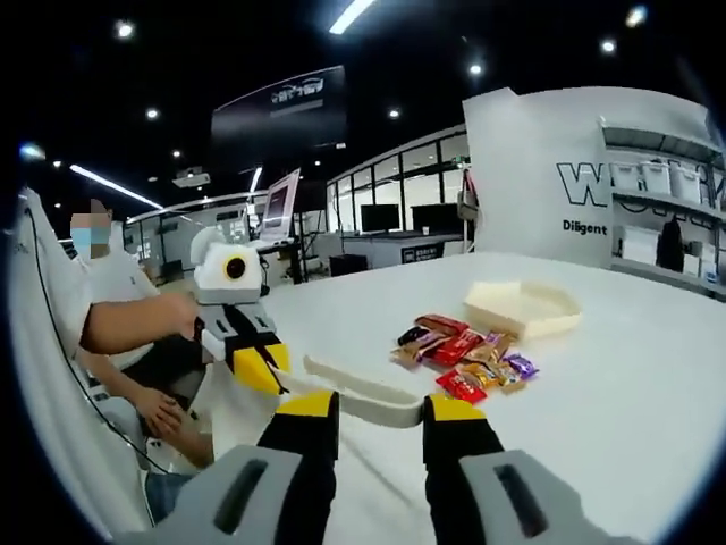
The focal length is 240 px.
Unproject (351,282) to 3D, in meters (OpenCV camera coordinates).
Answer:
(-0.071, -0.011, 0.666)

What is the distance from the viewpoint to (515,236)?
233.0 cm

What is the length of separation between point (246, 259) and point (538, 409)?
0.317 metres

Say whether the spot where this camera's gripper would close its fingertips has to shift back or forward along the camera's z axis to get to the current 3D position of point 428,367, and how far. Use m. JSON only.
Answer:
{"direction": "forward", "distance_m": 0.122}

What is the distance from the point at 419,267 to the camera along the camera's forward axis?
31.92 inches

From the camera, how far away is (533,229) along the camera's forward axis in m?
2.163

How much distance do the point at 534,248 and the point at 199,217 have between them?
6.125 metres

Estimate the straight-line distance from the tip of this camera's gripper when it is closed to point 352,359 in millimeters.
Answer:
159

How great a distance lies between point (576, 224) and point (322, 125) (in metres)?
2.526

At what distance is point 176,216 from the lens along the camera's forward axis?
367.2 cm

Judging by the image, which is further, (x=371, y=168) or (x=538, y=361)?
(x=371, y=168)

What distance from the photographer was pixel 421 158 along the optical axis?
3.755 meters

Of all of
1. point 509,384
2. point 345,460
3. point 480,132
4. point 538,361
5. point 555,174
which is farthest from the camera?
point 480,132

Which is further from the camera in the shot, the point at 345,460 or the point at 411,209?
the point at 411,209

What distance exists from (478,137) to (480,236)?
1.235 meters

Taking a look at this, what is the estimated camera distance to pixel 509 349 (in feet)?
0.860

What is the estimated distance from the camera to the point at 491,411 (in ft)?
0.557

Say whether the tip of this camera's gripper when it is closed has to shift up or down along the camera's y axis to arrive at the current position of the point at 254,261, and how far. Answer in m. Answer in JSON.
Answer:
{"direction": "up", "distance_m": 0.081}

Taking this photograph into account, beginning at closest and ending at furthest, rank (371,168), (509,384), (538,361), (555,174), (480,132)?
(509,384) → (538,361) → (555,174) → (480,132) → (371,168)

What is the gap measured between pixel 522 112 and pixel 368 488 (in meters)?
3.148

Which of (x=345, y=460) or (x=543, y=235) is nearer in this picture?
(x=345, y=460)

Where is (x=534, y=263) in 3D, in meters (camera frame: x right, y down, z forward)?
(0.626, -0.088, 0.795)

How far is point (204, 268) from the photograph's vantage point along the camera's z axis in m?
0.194

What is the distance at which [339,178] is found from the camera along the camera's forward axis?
17.429 feet

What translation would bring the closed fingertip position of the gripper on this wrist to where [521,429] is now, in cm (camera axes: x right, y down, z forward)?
(10.5, 6.0, 1.3)

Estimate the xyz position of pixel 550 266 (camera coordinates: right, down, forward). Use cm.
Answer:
(66.7, -7.7, 73.8)

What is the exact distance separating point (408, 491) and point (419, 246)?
2.356m
